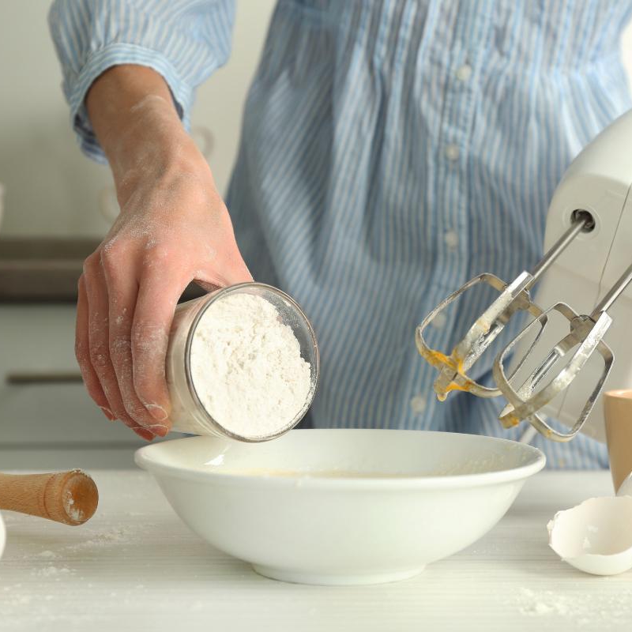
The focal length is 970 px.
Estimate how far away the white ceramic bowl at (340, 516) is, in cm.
47.3
